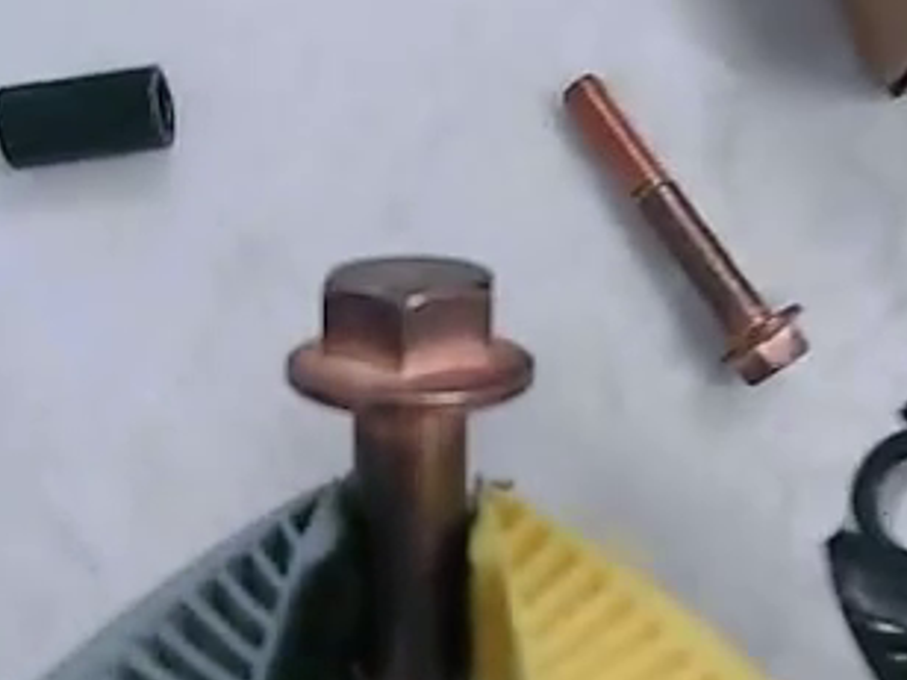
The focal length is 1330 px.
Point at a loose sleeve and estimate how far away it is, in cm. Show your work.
Position in the image: (86, 116)
Edges: (78, 78), (89, 160)
Size in pixels = sqrt((89 - 78)^2 + (160 - 78)^2) = 83 px
Real size ≈ 1.7 cm
Distance = focal length * real size / size in pixels = 1330 * 1.7 / 83 = 27.2 cm
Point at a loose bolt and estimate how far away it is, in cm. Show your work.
Position in the image: (681, 228)
Edges: (563, 104), (787, 366)
Size in pixels = sqrt((787 - 563)^2 + (366 - 104)^2) = 345 px
Real size ≈ 6.9 cm
Distance = focal length * real size / size in pixels = 1330 * 6.9 / 345 = 26.6 cm
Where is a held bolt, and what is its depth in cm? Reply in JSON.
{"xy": [407, 363], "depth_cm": 10.9}
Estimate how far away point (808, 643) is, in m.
0.266
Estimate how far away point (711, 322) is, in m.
0.274
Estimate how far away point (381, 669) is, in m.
0.115
